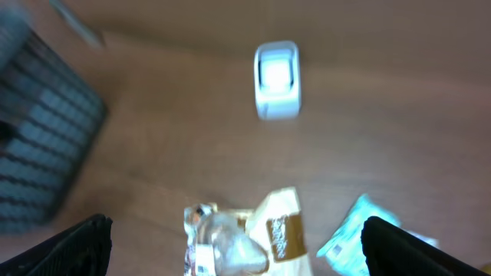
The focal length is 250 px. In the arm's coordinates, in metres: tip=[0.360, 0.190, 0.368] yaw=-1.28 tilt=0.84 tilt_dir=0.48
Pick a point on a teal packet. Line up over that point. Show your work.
Teal packet: at (341, 251)
Where the gripper would land: (286, 237)
Gap right in the picture: about 0.087 m
Gap up in the picture: about -0.021 m
Picture right, in the arm's axes = (cos(yaw), sin(yaw)) = (cos(-1.28), sin(-1.28)) = (0.287, -0.958)
Picture up, in the arm's axes = (-sin(yaw), cos(yaw)) = (0.958, 0.287)
Move = gap right * picture right + gap up * picture up = 0.087 * (0.287, -0.958) + (-0.021) * (0.958, 0.287) = (0.005, -0.089) m
New position = tip + move = (0.360, 0.190) + (0.005, -0.089) = (0.365, 0.101) m
Length of the move = sqrt(0.005^2 + (-0.089)^2) = 0.089 m
Lined up before moving (within 0.02 m)? 0.089 >= 0.02, so no
